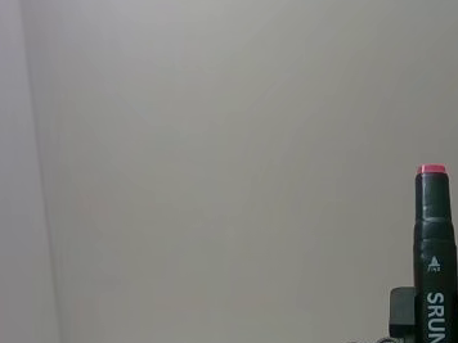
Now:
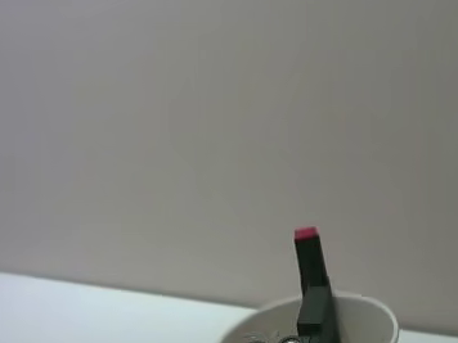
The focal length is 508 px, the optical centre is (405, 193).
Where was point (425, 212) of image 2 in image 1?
out of view
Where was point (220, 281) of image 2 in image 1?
out of view
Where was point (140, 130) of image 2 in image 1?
[262, 288]
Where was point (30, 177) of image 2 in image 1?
[161, 321]
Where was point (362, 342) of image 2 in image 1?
out of view
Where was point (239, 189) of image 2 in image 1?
out of view
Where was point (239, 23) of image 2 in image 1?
[368, 191]
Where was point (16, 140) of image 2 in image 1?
[154, 284]
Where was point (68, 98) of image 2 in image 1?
[202, 250]
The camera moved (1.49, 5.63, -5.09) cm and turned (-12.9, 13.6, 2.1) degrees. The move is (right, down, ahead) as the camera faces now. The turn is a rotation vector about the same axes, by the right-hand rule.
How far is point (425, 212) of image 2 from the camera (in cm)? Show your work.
In image 1: out of view, so can't triangulate
Depth by eye ≈ 41.8 cm
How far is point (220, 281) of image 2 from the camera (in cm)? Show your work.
In image 1: out of view, so can't triangulate
Depth by eye ≈ 53.0 cm
